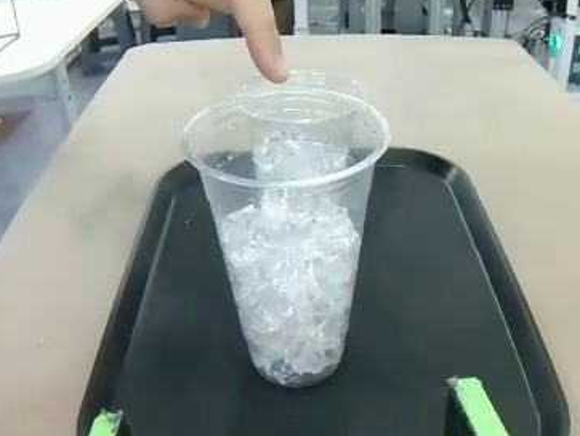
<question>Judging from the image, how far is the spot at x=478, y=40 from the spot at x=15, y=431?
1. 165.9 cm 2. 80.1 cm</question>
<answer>2</answer>
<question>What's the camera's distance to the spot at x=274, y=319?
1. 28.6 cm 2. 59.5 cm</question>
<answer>1</answer>
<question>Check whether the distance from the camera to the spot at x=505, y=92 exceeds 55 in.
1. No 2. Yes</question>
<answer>1</answer>
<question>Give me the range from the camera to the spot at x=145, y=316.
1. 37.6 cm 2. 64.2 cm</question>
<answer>1</answer>
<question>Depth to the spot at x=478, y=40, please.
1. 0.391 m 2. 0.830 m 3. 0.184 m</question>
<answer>2</answer>
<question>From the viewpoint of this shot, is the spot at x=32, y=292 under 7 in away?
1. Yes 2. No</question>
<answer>2</answer>
